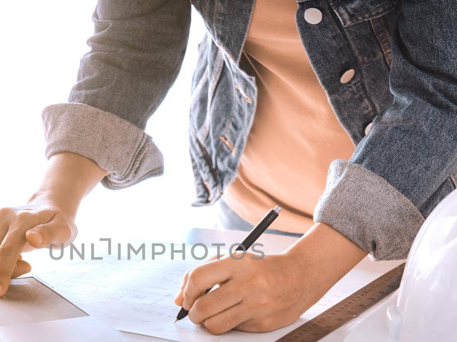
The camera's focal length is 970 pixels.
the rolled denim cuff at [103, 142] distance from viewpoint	37.6 in
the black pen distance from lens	32.1 in
